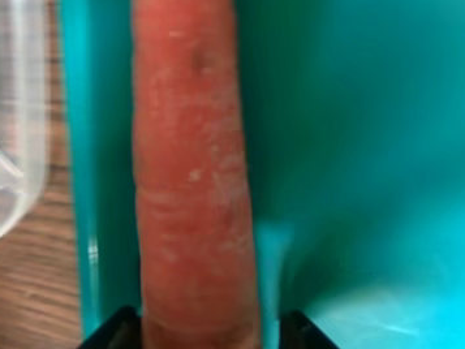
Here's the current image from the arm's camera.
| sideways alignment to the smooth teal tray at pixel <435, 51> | Right by 38 millimeters |
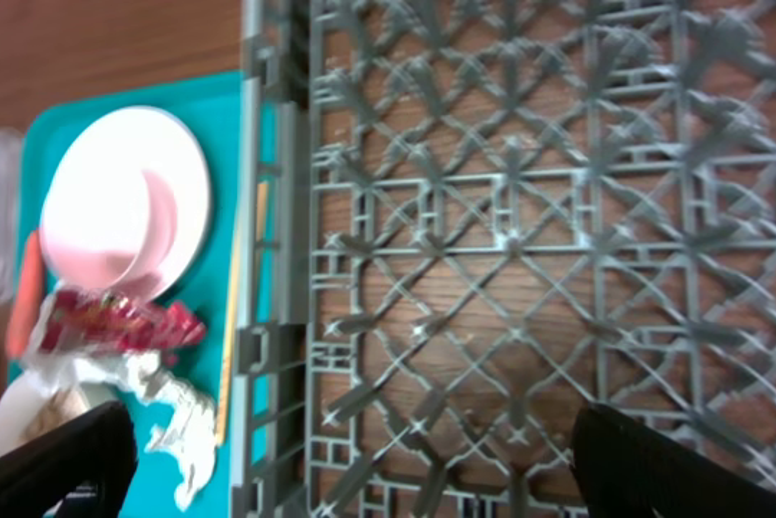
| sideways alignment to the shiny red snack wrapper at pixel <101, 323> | Left by 217 millimeters |
